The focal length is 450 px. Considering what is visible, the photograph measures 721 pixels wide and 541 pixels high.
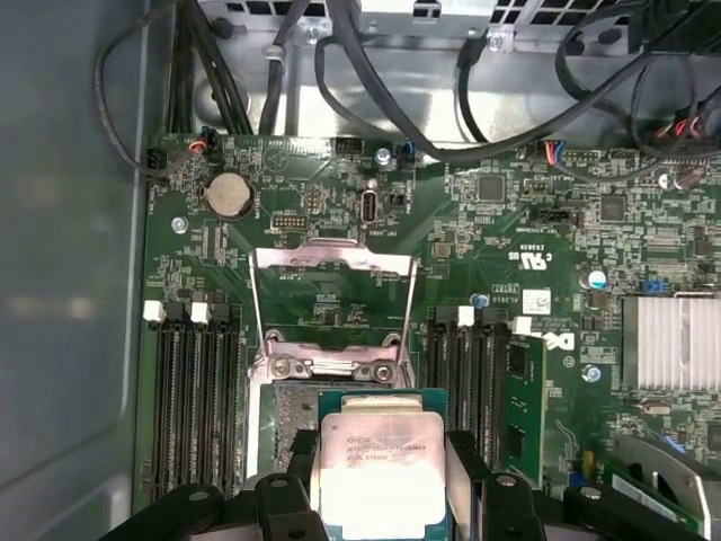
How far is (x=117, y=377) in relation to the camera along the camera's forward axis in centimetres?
19.4

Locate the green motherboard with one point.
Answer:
[541,225]

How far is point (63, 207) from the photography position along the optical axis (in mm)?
154

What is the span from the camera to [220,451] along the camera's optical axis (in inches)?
8.00

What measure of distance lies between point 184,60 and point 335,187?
0.106m

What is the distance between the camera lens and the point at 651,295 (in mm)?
205

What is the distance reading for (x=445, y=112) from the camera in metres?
0.226

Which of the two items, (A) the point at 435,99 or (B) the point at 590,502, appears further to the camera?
(A) the point at 435,99

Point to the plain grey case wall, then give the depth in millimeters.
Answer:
[68, 282], 158 millimeters

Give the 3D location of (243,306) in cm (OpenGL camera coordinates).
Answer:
(-5.3, -1.4, -20.8)

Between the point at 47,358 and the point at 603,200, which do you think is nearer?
the point at 47,358

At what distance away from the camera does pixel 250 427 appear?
0.204 meters

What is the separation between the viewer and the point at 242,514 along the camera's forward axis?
0.104 metres

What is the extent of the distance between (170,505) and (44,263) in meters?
0.094

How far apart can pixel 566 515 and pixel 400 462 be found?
6.0cm

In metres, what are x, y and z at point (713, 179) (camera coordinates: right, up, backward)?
(0.170, 0.046, -0.211)

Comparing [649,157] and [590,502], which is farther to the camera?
[649,157]

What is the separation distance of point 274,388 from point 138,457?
7.1cm

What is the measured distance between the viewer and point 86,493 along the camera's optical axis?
0.174m
